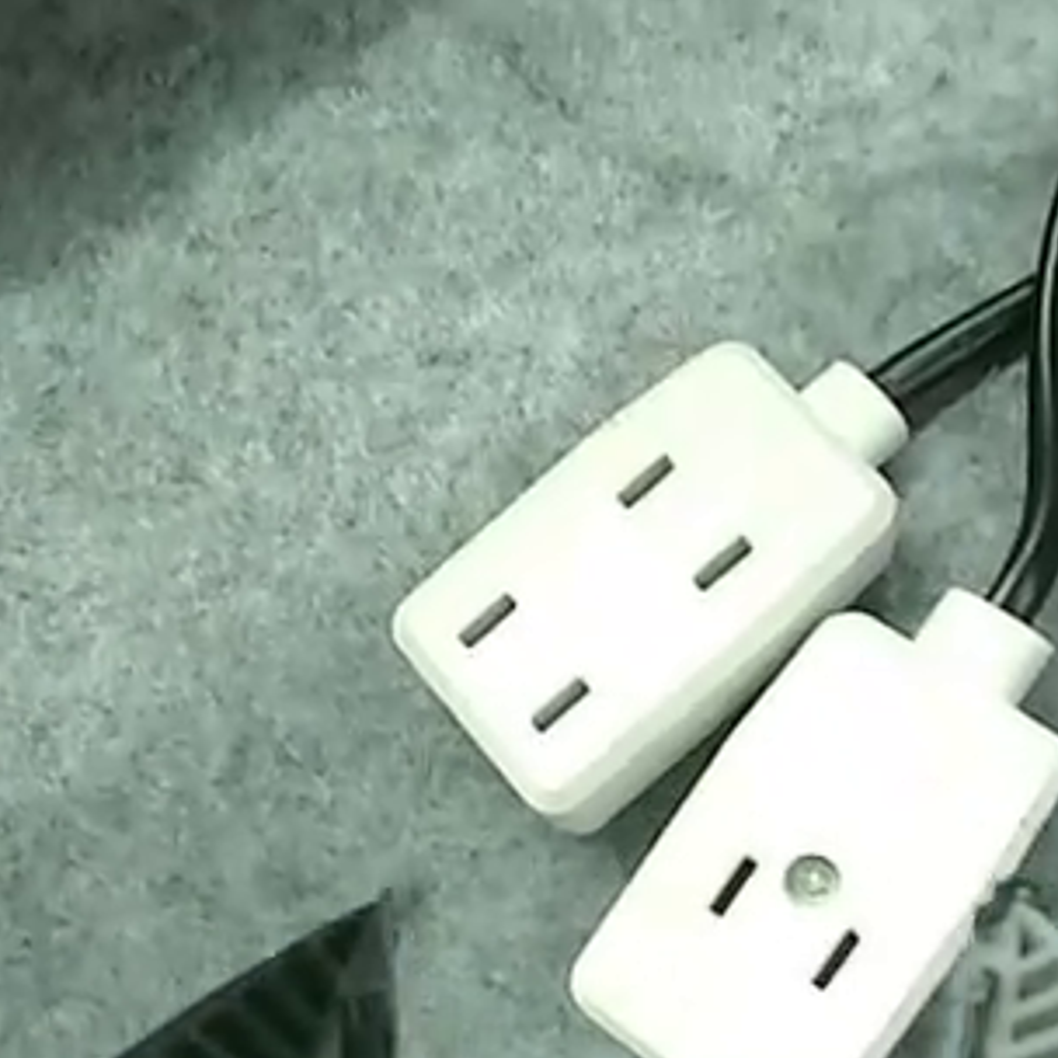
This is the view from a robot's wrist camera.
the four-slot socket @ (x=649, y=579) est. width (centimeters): 3.1
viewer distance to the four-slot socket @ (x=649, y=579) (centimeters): 16.0
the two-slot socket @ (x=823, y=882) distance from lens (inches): 6.1
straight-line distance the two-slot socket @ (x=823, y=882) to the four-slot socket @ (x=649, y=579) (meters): 0.035
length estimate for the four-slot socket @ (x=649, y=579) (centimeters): 5.7
